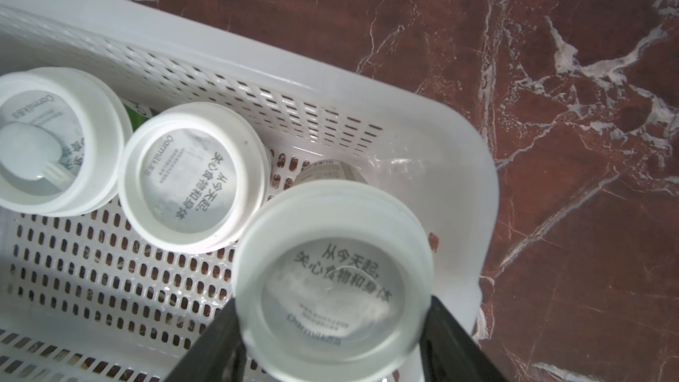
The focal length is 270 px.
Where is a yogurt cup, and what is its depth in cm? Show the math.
Location: (193, 172)
Edge pixels: (146, 239), (237, 114)
Span in the image = √((237 - 146)² + (239 - 114)²) = 155 px
Real span ≈ 7.1 cm
Distance = focal length × real span / span in the image = 270 × 7.1 / 155 = 12.4 cm
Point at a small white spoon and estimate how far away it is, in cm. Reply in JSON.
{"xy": [26, 149], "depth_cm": 13.5}
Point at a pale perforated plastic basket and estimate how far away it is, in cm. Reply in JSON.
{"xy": [87, 308], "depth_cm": 21.9}
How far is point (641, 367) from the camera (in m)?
0.220
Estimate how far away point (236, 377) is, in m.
0.083
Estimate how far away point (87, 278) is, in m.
0.216
